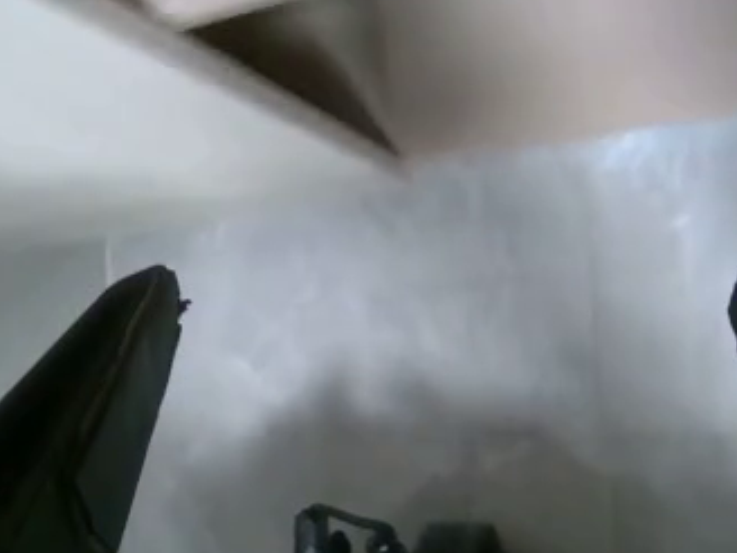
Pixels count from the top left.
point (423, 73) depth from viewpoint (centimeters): 60.5
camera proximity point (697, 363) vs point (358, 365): point (697, 363)
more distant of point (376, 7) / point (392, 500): point (392, 500)
